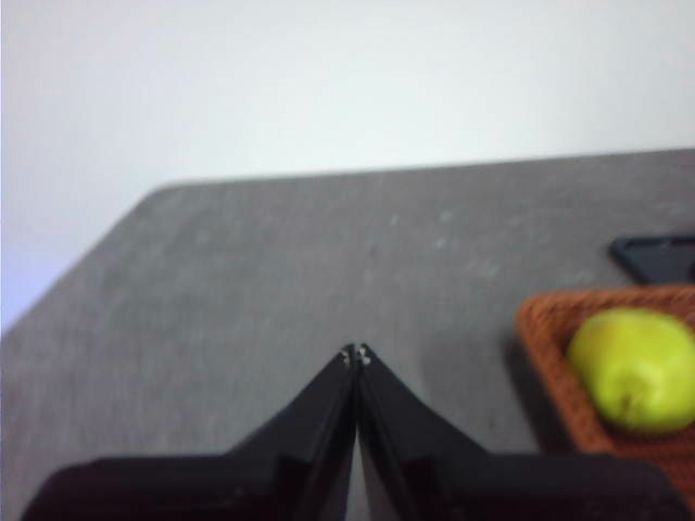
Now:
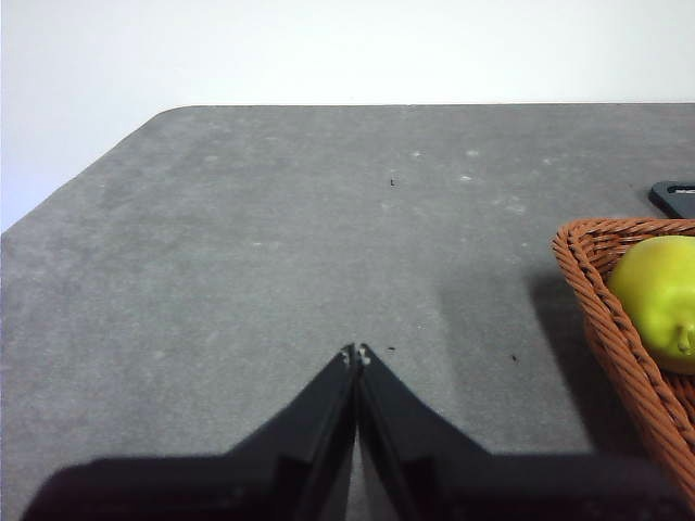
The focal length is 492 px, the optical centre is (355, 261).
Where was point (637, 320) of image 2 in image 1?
[591, 391]
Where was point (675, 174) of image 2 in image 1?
[633, 228]
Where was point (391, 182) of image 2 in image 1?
[372, 251]
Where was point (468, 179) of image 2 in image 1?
[442, 244]
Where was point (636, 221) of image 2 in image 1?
[590, 294]
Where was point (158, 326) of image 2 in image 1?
[161, 414]
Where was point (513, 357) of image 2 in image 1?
[489, 425]
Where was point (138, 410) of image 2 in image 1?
hidden
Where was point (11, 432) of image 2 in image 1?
out of view
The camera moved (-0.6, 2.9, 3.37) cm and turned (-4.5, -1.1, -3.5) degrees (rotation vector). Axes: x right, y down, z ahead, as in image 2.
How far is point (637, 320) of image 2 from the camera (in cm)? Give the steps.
In image 1: (591, 391)
Lens distortion: small
With the camera's turn undone = (591, 391) rotated by (4.5, 1.1, 3.5) degrees = (591, 366)
Disparity in x = 591 − 637 = -46 px
Pixels from centre = 591 − 355 = 236 px
Depth = (focal length × move right − pixels from centre × move ahead) ÷ disparity = (492 × (-0.6) − 236 × 3.37) ÷ (-46) = (-295.2 − 795.32) ÷ (-46) = -1090.52 ÷ (-46) = 23.7 cm
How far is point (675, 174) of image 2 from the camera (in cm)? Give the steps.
In image 1: (633, 228)
Lens distortion: small
With the camera's turn undone = (633, 228) rotated by (4.5, 1.1, 3.5) degrees = (650, 206)
Disparity in y = 206 − 174 = 32 px
Pixels from centre = 206 − 261 = -55 px
Depth = (focal length × move down − pixels from centre × move ahead) ÷ disparity = (492 × 2.9 − (-55) × 3.37) ÷ 32 = (1426.8 − (-185.35)) ÷ 32 = 1612.15 ÷ 32 = 50.4 cm
